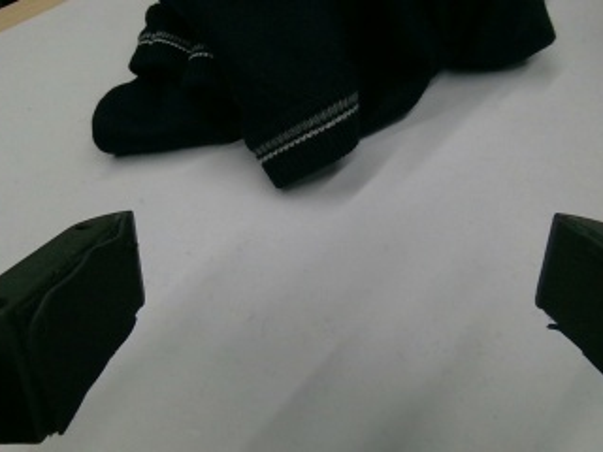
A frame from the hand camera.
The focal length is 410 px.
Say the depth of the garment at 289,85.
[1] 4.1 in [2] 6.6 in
2
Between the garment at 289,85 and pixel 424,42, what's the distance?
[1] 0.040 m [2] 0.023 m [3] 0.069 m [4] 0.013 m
3
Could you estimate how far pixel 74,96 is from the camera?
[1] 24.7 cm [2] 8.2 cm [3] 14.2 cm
1
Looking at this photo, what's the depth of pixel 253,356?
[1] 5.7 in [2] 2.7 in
1
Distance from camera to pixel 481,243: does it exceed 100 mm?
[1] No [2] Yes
2
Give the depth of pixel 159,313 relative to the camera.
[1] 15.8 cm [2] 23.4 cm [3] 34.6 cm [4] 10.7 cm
1
